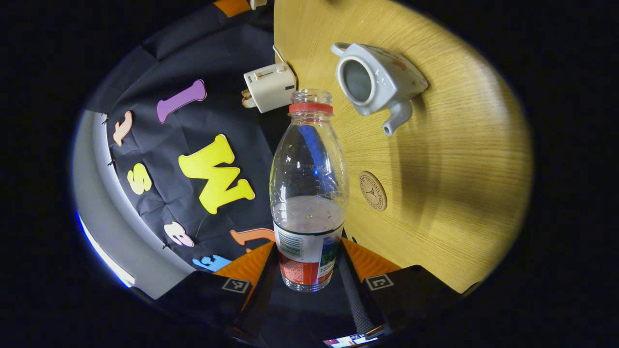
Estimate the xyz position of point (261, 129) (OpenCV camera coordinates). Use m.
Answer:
(-0.192, -0.219, 0.577)

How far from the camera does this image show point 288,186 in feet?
0.318

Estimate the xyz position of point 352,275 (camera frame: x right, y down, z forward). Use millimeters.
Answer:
(28, 72, 78)

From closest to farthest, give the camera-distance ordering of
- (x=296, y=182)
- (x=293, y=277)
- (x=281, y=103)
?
(x=296, y=182), (x=293, y=277), (x=281, y=103)

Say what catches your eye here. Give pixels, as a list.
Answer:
- red neck ring [311,109]
- light wooden counter [459,193]

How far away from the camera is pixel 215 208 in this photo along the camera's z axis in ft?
2.060

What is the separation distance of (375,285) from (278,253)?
0.326 feet

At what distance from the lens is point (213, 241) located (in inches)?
27.64

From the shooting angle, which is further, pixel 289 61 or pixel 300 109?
pixel 289 61

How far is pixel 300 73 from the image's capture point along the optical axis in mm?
390

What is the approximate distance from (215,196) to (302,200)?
669 mm

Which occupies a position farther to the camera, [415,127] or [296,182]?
[415,127]

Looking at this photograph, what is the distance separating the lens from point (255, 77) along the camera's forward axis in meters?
0.333

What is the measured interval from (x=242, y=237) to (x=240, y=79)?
0.882 metres

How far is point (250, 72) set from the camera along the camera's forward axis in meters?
0.343

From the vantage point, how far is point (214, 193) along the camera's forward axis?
604 millimetres

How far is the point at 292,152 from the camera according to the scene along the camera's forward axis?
0.096m

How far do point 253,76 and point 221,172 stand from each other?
1.475 ft
